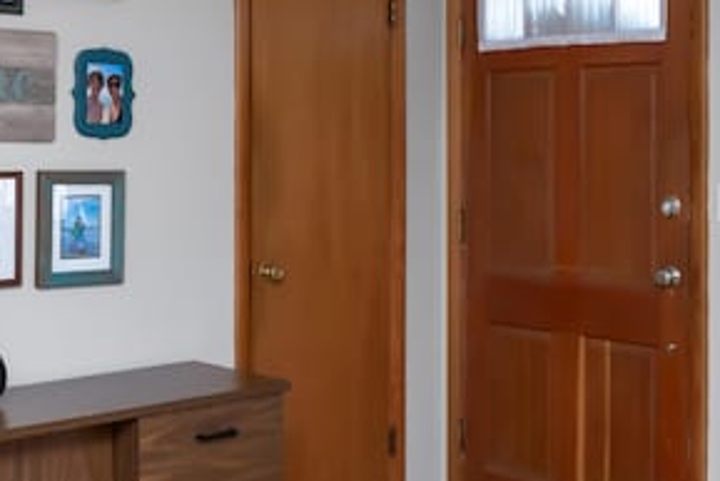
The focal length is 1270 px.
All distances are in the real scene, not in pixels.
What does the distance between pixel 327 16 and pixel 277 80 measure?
300 millimetres

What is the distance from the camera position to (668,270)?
12.7 ft

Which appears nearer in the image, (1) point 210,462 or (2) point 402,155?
(1) point 210,462

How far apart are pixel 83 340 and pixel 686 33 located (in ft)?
6.53

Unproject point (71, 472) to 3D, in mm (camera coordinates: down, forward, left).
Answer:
(581, 3202, 727)

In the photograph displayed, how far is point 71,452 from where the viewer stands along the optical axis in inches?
126

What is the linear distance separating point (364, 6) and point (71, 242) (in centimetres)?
135

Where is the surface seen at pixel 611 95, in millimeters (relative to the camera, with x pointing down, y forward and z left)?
(-456, 4005, -791)

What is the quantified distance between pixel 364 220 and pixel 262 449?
3.55 feet

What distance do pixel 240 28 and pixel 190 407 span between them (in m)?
1.25

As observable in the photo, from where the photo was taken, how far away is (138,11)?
145 inches

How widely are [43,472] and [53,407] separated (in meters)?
0.16

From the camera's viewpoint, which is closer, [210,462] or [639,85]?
[210,462]

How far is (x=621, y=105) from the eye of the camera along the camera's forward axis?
3.98m

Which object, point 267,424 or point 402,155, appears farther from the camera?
point 402,155

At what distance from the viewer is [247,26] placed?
3934 millimetres

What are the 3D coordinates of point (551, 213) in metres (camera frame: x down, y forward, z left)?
(-0.09, 4.19, -0.63)

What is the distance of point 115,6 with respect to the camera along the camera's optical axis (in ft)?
11.9

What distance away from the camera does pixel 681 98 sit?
3.83m

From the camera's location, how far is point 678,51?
12.6 feet

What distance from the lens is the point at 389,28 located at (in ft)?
14.2
